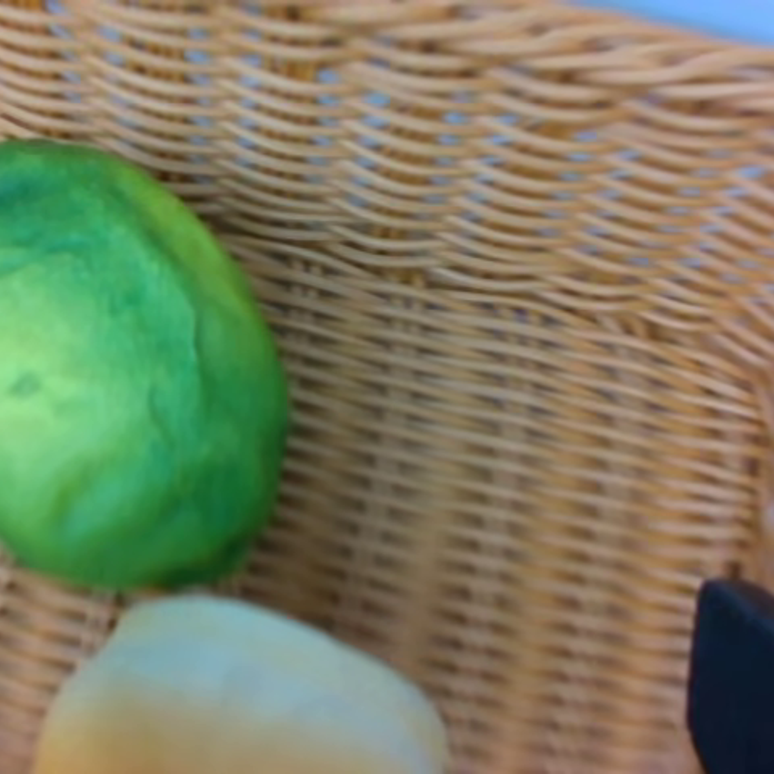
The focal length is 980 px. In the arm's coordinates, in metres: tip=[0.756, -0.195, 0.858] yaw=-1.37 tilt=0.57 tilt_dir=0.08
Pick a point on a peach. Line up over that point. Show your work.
Peach: pixel (239, 686)
Where the gripper would land: (275, 611)
Offset right in the image ≈ -0.006 m
Offset up in the image ≈ -0.011 m
Image right, in the arm's axes = (cos(yaw), sin(yaw)) = (cos(-1.37), sin(-1.37)) = (0.199, -0.980)
Image up, in the arm's axes = (-sin(yaw), cos(yaw)) = (0.980, 0.199)
Move = offset right × image right + offset up × image up = -0.006 × (0.199, -0.980) + (-0.011) × (0.980, 0.199) = (-0.012, 0.004) m
Goal = tip + move = (0.756, -0.195) + (-0.012, 0.004) = (0.744, -0.191) m
Distance to move = √((-0.012)² + 0.004²) = 0.013 m
Lined up before moving (within 0.02 m)? 0.013 < 0.02, so yes
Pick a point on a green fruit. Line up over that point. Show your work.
Green fruit: pixel (94, 365)
Where the gripper would land: (275, 611)
Offset right in the image ≈ -0.031 m
Offset up in the image ≈ 0.041 m
Image right, in the arm's axes = (cos(yaw), sin(yaw)) = (cos(-1.37), sin(-1.37)) = (0.199, -0.980)
Image up, in the arm's axes = (-sin(yaw), cos(yaw)) = (0.980, 0.199)
Move = offset right × image right + offset up × image up = -0.031 × (0.199, -0.980) + 0.041 × (0.980, 0.199) = (0.034, 0.039) m
Goal = tip + move = (0.756, -0.195) + (0.034, 0.039) = (0.790, -0.156) m
Distance to move = √(0.034² + 0.039²) = 0.052 m
Lined up before moving (within 0.02 m)? 0.052 ≥ 0.02, so no
